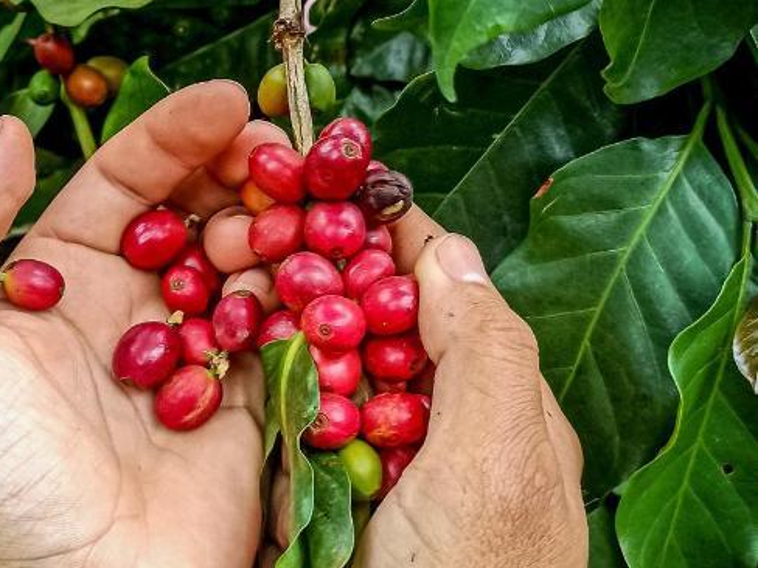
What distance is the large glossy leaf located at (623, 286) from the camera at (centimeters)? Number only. 33.2
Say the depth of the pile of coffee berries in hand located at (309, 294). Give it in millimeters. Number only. 314
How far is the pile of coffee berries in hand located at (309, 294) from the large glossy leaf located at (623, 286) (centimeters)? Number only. 8.0
